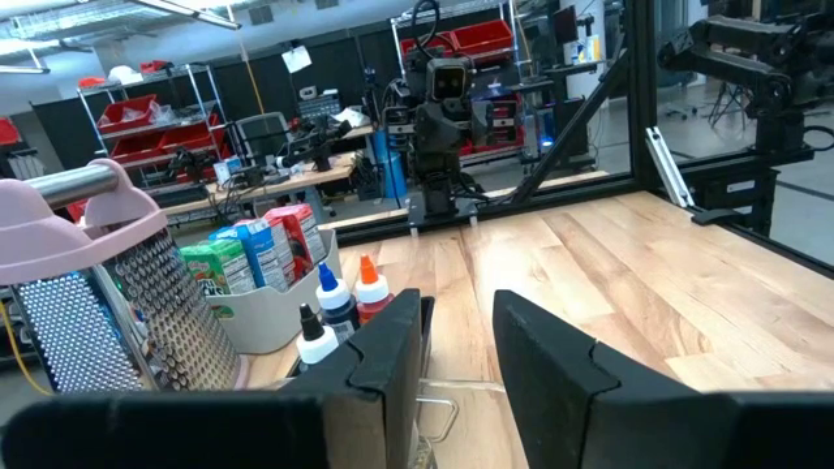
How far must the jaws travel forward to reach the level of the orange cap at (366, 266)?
9.3 in.
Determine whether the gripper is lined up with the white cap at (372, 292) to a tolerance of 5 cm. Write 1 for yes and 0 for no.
0
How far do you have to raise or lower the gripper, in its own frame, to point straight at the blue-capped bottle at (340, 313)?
Down 5.2 in.
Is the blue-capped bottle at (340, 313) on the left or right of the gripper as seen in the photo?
Left.
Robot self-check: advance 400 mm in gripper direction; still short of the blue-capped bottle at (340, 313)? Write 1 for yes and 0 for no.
0
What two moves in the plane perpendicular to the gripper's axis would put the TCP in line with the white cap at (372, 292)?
Left 2.1 in, then down 4.4 in.
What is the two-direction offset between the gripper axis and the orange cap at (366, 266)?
Left 2.2 in, then down 3.6 in.
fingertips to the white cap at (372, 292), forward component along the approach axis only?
8.9 in.
